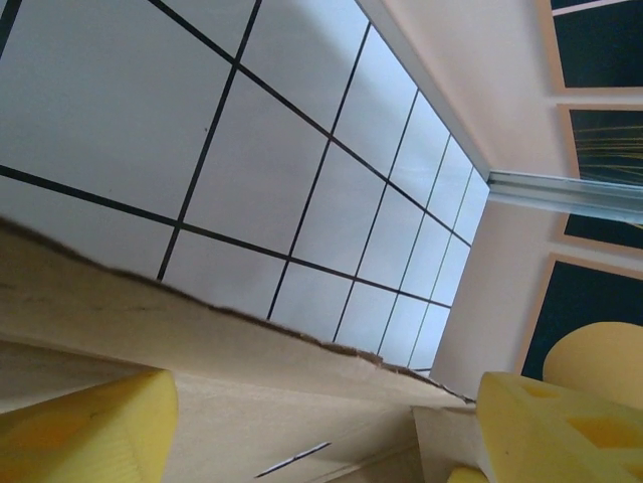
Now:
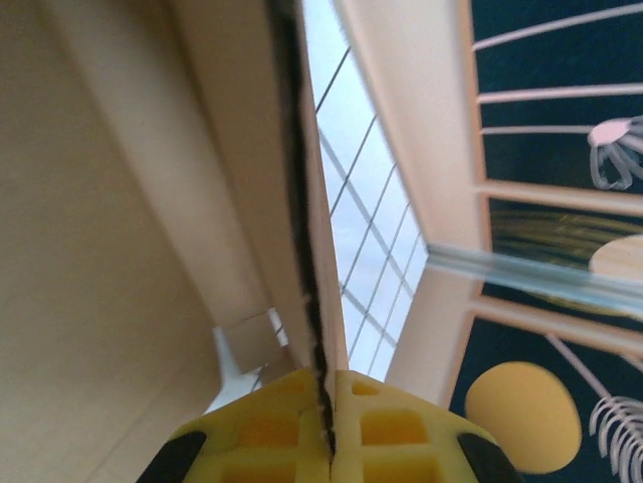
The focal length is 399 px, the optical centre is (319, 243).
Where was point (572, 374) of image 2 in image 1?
out of view
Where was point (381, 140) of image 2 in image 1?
[388, 57]
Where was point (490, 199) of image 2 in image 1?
[572, 112]
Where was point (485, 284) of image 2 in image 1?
[571, 219]
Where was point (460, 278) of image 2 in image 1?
[536, 213]
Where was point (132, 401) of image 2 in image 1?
out of view
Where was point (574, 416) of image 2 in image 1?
out of view
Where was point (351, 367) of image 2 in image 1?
[385, 354]
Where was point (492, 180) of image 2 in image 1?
[574, 89]
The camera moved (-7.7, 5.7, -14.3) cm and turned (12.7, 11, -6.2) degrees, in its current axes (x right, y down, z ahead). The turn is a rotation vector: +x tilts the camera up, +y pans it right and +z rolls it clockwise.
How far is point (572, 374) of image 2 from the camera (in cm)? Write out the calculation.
Match in image 1: out of view, so can't triangulate
Depth by eye ≈ 68.5 cm
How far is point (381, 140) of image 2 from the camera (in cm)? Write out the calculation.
Match in image 1: (388, 57)
Lens distortion: small
Corrected for the turn = (388, 57) rotated by (-12.7, -11, 6.2) degrees = (322, 162)
Shift in x = 322 − 381 = -59 px
Pixels from centre = 322 − 319 = 3 px
Depth = (focal length × move right − pixels from centre × move ahead) / shift = (399 × (-7.7) − 3 × (-14.3)) / (-59) = (-3072.3 − (-42.9)) / (-59) = -3029.4 / (-59) = 51.3 cm
